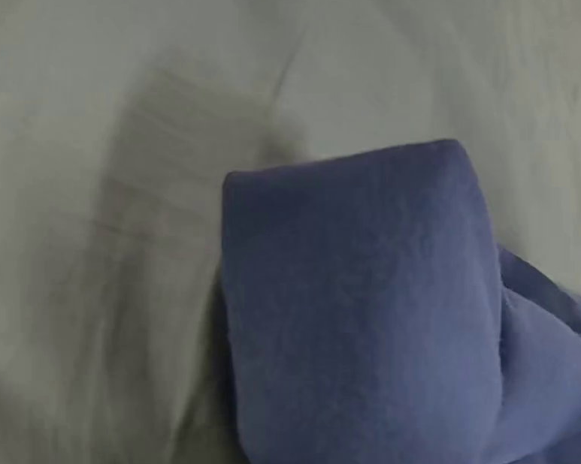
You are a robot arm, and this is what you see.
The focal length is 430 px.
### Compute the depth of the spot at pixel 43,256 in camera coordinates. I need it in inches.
about 3.3 in

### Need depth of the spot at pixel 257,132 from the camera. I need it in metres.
about 0.121 m

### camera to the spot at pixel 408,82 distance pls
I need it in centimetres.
about 16.4 cm

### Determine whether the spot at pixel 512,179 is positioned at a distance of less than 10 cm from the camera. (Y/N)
N

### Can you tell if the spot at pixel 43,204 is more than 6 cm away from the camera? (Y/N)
Y

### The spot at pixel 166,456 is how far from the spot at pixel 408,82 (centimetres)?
about 15.6 cm

